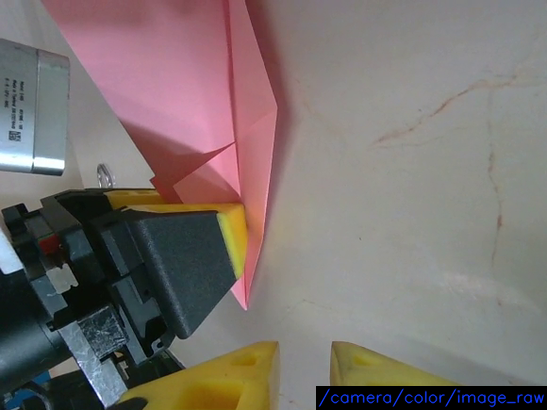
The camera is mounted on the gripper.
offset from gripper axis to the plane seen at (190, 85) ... Left: 2.0 inches; up: 2.2 inches
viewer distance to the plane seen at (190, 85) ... 6.4 inches
